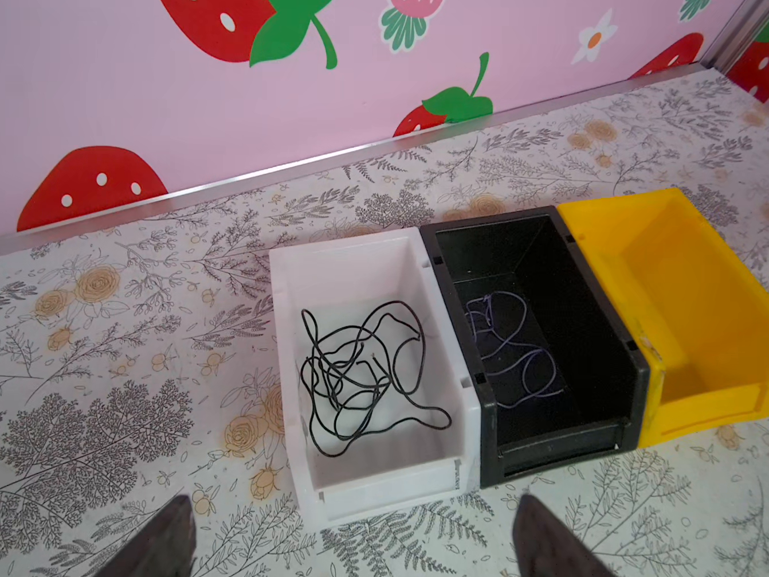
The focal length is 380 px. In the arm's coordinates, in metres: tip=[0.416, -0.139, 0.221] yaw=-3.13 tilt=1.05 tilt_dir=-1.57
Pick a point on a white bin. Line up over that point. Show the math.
White bin: at (387, 488)
Spot straight below the gripper: (357, 541)
Error right in the picture ≈ 0.019 m
Error up in the picture ≈ 0.025 m
Picture right, in the arm's axes = (cos(yaw), sin(yaw)) = (cos(-3.13), sin(-3.13)) = (-1.000, -0.012)
Picture up, in the arm's axes = (-sin(yaw), cos(yaw)) = (0.012, -1.000)
Move = error right × picture right + error up × picture up = 0.019 × (-1.000, -0.012) + 0.025 × (0.012, -1.000) = (-0.019, -0.025) m
Goal = tip + move = (0.416, -0.139) + (-0.019, -0.025) = (0.397, -0.164) m
Length of the move = √((-0.019)² + (-0.025)²) = 0.031 m
Lined up before moving (within 0.02 m)? 0.031 ≥ 0.02, so no
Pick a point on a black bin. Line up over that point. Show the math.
Black bin: at (565, 451)
Spot straight below the gripper: (357, 541)
Error right in the picture ≈ 0.144 m
Error up in the picture ≈ 0.046 m
Picture right, in the arm's axes = (cos(yaw), sin(yaw)) = (cos(-3.13), sin(-3.13)) = (-1.000, -0.012)
Picture up, in the arm's axes = (-sin(yaw), cos(yaw)) = (0.012, -1.000)
Move = error right × picture right + error up × picture up = 0.144 × (-1.000, -0.012) + 0.046 × (0.012, -1.000) = (-0.143, -0.048) m
Goal = tip + move = (0.416, -0.139) + (-0.143, -0.048) = (0.273, -0.187) m
Length of the move = √((-0.143)² + (-0.048)²) = 0.151 m
Lined up before moving (within 0.02 m)? 0.151 ≥ 0.02, so no
